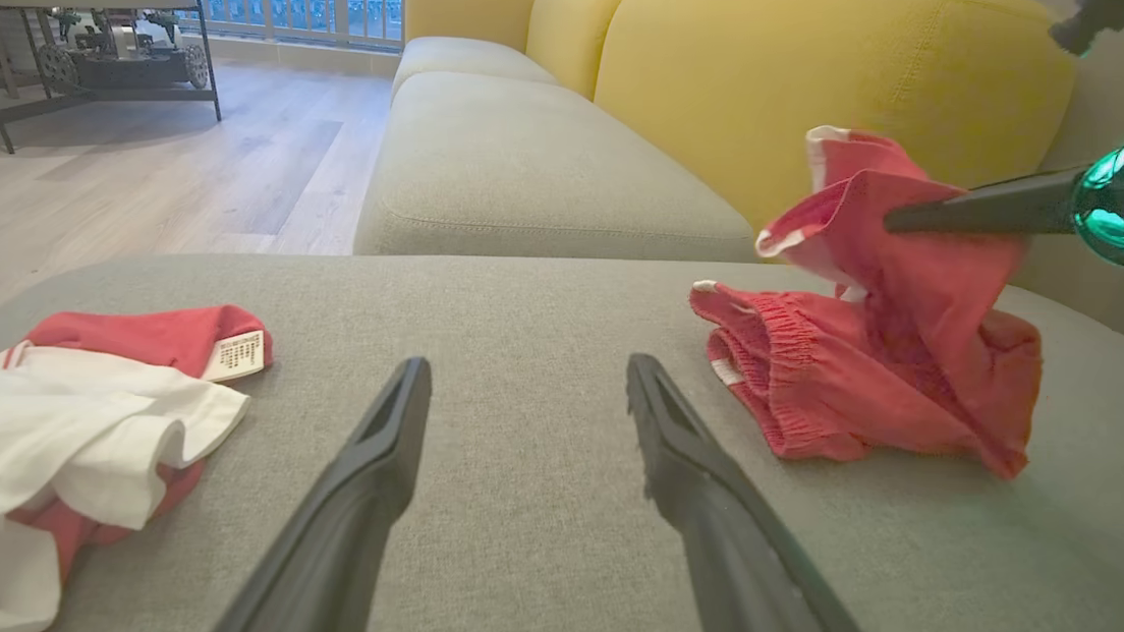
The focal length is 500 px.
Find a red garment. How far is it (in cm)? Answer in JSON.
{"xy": [889, 365], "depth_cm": 25.9}
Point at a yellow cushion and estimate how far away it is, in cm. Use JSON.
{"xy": [577, 2], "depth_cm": 172.1}
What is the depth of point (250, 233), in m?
1.235
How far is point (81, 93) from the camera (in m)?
1.929
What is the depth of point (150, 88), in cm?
211.4
